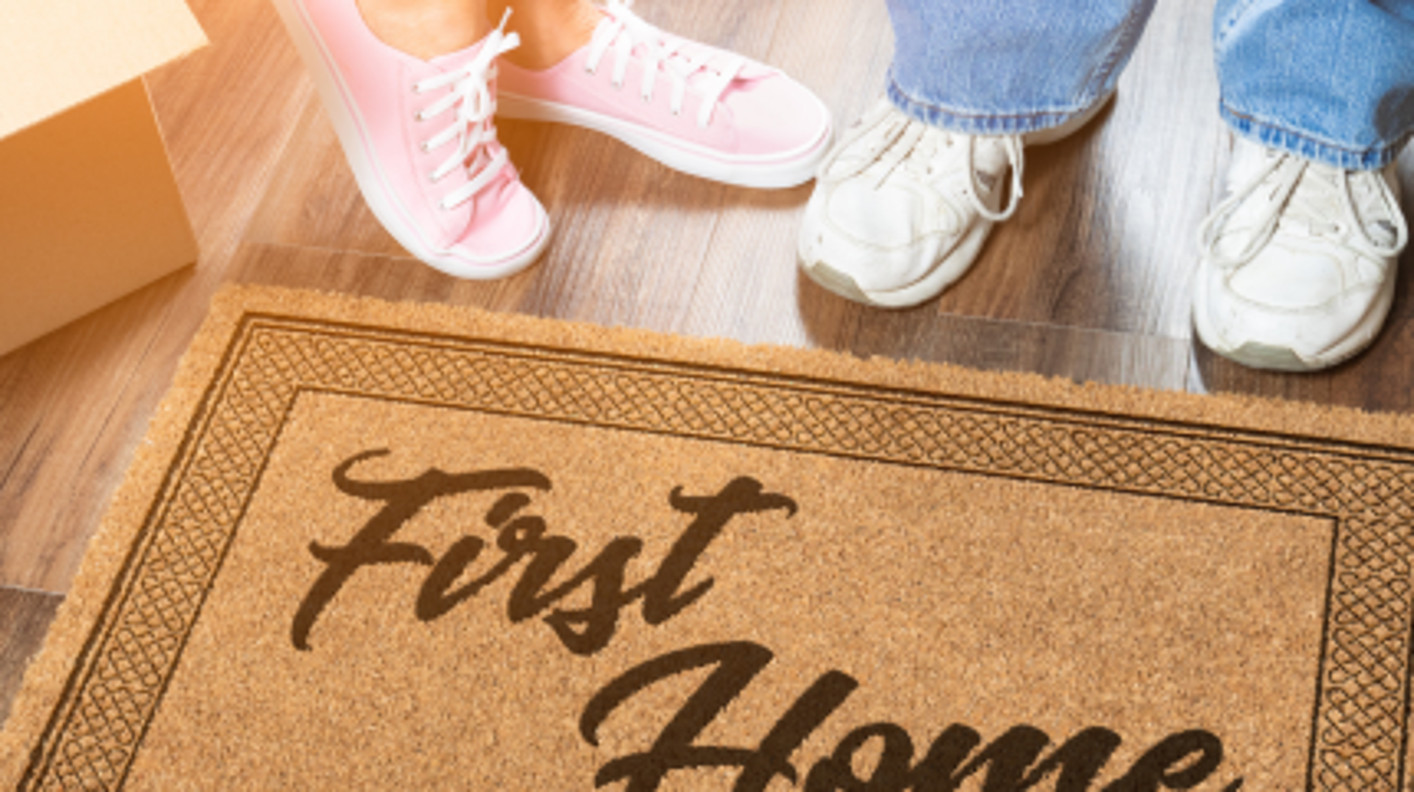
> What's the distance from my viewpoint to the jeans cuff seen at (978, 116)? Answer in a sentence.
The distance between the lens and the jeans cuff seen at (978, 116) is 4.1 ft.
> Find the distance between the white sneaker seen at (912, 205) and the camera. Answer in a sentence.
The distance between the lens and the white sneaker seen at (912, 205) is 4.1 ft.
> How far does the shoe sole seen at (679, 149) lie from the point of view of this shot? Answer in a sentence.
The depth of the shoe sole seen at (679, 149) is 4.5 ft.
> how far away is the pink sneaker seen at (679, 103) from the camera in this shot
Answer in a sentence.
From where the picture was taken, the pink sneaker seen at (679, 103) is about 4.4 ft away.
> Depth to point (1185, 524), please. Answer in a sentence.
In this image, the depth of point (1185, 524) is roughly 3.7 ft.
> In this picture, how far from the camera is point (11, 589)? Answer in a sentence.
Along the camera's viewing axis, point (11, 589) is 3.9 ft out.
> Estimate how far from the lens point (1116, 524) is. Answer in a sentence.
The picture puts point (1116, 524) at a depth of 3.8 ft.
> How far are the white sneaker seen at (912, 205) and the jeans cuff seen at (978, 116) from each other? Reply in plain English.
Straight-line distance, the white sneaker seen at (912, 205) to the jeans cuff seen at (978, 116): 0.2 ft.
